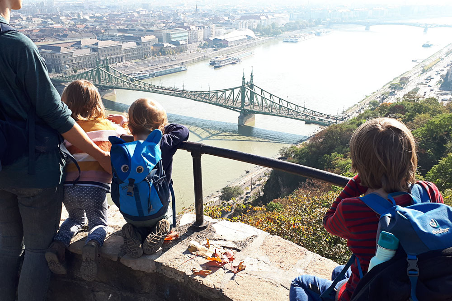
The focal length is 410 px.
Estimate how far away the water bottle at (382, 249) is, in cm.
61.8
